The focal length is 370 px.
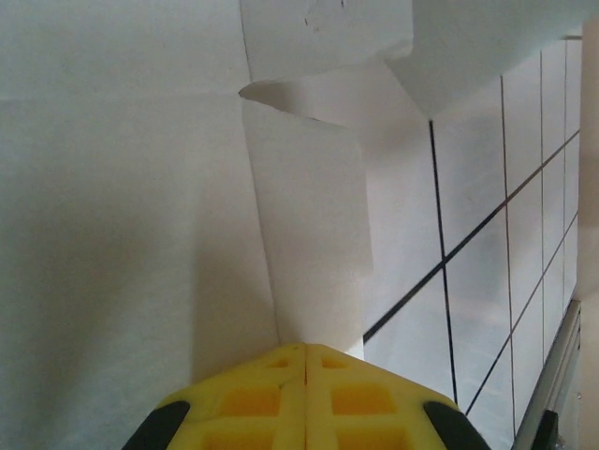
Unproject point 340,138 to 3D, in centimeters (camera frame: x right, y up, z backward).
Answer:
(1.3, 2.7, -11.4)

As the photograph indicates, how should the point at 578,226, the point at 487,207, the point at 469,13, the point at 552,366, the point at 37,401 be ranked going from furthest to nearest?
the point at 578,226 > the point at 552,366 > the point at 487,207 > the point at 469,13 > the point at 37,401

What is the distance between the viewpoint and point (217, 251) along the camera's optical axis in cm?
8.5

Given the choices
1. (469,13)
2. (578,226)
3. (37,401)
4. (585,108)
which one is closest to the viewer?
(37,401)

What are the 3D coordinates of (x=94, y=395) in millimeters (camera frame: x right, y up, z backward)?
(-38, -31, -68)

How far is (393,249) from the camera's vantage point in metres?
0.141

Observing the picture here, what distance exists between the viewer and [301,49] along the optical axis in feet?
0.328

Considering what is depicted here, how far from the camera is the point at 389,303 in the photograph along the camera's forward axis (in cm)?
14.1

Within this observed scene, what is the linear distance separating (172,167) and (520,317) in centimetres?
30.1

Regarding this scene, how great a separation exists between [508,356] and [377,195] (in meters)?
0.214

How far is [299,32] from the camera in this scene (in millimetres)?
99

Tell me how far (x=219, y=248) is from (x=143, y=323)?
2.2cm

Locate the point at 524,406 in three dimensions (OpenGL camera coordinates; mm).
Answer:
(195, -154, -314)

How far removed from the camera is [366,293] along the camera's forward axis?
13.0 centimetres

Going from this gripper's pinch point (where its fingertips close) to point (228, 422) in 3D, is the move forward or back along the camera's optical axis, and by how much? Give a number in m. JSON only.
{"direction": "back", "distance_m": 0.035}

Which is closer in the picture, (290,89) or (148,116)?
(148,116)

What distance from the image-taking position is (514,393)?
285 mm

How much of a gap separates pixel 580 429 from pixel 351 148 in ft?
2.378

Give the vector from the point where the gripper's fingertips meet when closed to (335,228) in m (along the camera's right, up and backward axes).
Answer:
(0.010, 0.034, -0.021)

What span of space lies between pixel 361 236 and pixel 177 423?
8.3 centimetres

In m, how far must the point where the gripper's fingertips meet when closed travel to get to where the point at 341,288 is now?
0.032

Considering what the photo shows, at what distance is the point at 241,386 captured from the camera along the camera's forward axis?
0.071 meters

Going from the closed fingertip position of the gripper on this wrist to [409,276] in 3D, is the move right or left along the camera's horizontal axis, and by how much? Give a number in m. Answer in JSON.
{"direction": "right", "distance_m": 0.044}

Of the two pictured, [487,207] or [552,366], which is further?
[552,366]

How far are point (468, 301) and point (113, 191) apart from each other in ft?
0.625

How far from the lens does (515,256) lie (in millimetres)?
263
